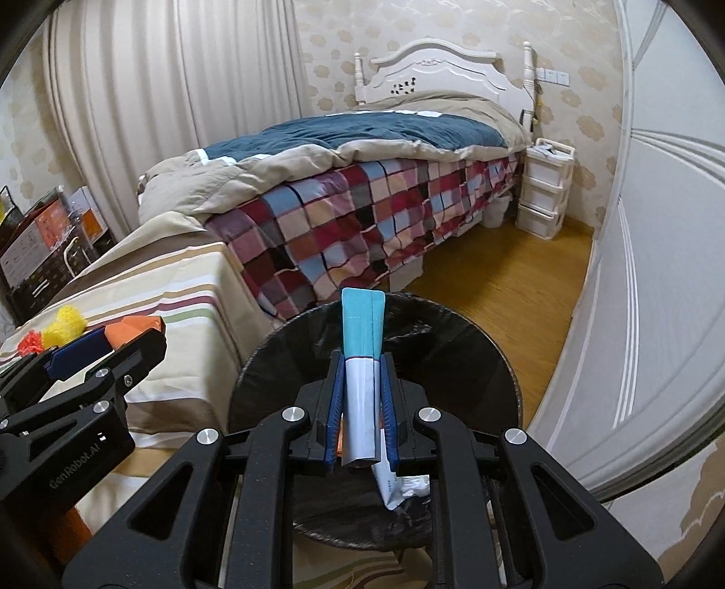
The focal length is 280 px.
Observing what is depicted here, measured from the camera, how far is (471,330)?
281 millimetres

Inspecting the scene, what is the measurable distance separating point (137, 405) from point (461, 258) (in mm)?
1411

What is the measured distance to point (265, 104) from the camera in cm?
183.0

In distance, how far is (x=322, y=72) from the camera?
201.0cm

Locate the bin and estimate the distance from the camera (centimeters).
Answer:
(281, 363), 30.1 centimeters

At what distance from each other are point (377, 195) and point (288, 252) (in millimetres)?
291

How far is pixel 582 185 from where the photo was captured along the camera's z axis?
4.356 ft

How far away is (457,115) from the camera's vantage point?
4.126 ft

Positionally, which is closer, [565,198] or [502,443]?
[502,443]

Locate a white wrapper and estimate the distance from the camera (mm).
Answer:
[399, 485], 241 mm

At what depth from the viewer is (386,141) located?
652 mm

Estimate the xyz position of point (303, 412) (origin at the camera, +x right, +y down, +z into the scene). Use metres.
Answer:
(-0.018, 0.036, 0.078)

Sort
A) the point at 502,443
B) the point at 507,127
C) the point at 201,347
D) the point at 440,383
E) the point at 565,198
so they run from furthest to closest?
the point at 565,198 → the point at 507,127 → the point at 440,383 → the point at 201,347 → the point at 502,443

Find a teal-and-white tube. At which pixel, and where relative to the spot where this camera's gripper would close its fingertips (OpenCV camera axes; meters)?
(361, 358), offset (-0.002, -0.007, -0.008)

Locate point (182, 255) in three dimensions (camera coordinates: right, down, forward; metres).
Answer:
(-0.250, -0.052, 0.328)

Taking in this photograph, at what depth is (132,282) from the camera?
29.5cm

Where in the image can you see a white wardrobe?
(657,272)

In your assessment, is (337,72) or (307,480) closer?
(307,480)

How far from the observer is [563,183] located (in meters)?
1.224

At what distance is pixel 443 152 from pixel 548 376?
0.839m

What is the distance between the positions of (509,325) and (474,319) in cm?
15.1
